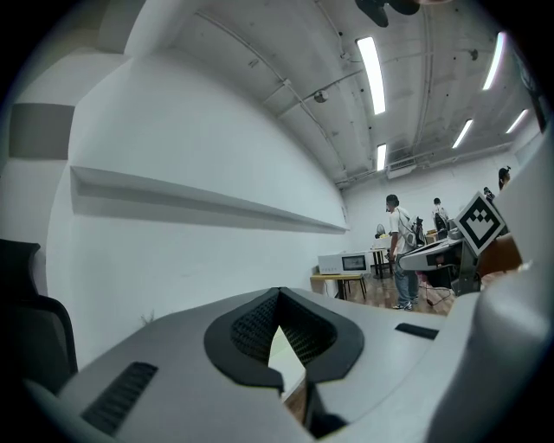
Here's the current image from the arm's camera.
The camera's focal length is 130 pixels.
**Question:** Which sits further from the lens, the point at (271, 131) or the point at (272, 200)?
**Answer:** The point at (271, 131).

**Question:** Which sits further from the lens, the point at (230, 180) or the point at (339, 167)?
**Answer:** The point at (339, 167).

**Question:** Which sits further from the lens, the point at (215, 112) or the point at (232, 123)?
**Answer:** The point at (232, 123).

**Question:** what depth is the point at (378, 268) at
**Answer:** About 3022 millimeters.

**Question:** Length of the straight line joining the point at (339, 167) and the point at (272, 200)?
**Answer:** About 3208 millimeters.

**Question:** Distance between the point at (271, 131) and the point at (215, 112) please
**Answer:** About 828 millimeters.

